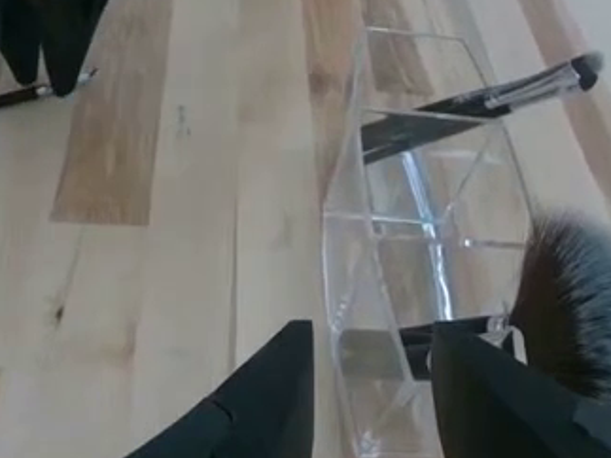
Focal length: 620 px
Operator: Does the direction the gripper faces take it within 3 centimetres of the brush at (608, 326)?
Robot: Nope.
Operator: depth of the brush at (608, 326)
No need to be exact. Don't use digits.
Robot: Fourteen centimetres.
